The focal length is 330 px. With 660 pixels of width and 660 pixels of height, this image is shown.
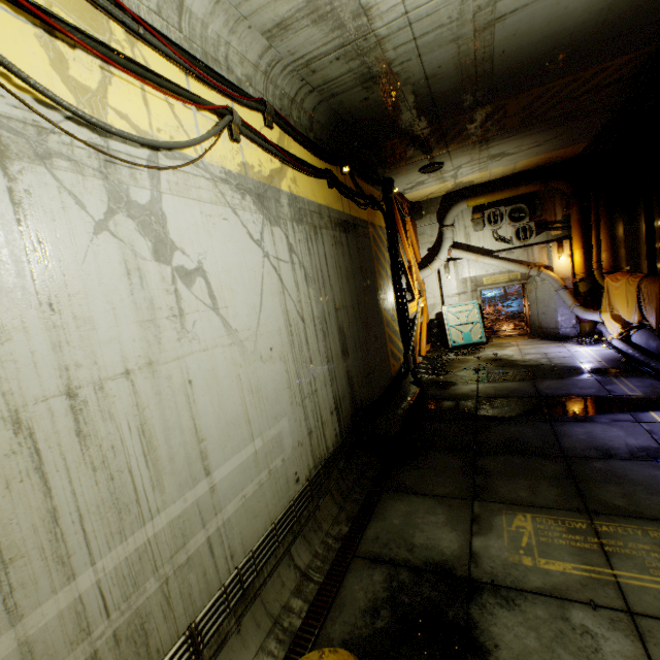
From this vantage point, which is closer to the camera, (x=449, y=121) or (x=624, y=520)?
(x=624, y=520)

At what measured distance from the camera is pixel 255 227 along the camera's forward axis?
448 centimetres

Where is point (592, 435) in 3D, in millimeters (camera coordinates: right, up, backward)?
(5154, -2076, -6480)

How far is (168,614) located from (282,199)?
510 cm

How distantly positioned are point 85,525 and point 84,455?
0.48 meters

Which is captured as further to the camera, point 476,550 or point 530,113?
point 530,113

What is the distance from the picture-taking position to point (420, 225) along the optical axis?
16156mm

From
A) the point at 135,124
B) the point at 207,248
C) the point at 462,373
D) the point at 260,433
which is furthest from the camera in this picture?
the point at 462,373

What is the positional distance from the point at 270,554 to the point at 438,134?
31.9ft

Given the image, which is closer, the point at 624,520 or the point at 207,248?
the point at 207,248

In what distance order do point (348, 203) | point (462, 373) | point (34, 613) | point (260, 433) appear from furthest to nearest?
point (462, 373) > point (348, 203) > point (260, 433) > point (34, 613)

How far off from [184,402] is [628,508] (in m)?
5.99

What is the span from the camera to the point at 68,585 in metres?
2.21

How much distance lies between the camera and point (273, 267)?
4777mm

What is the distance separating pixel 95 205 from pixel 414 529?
5518 millimetres

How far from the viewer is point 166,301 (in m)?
3.12

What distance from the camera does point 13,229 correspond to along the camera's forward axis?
7.07ft

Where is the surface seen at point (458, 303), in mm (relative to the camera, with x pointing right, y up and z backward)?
(6037, 1236, -15516)

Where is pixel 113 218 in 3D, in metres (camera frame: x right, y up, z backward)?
(-1.80, 0.93, -2.76)

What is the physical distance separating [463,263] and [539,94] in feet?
27.7

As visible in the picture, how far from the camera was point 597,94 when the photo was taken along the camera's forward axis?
7891 mm

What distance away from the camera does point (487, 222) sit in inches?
568

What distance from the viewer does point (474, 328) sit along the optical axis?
15250 millimetres
